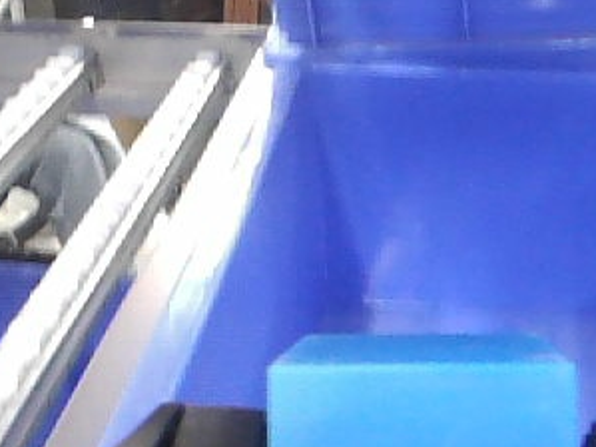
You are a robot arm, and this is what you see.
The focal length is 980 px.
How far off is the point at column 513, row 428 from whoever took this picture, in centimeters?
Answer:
10.5 centimeters.
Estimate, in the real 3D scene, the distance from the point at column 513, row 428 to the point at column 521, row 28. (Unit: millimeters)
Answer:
529 millimeters.
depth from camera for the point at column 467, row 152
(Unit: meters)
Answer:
0.601 meters.
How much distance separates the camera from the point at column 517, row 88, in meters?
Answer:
0.579 meters.
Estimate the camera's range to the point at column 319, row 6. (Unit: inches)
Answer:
24.6 inches.
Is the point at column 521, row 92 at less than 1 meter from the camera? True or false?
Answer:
True.
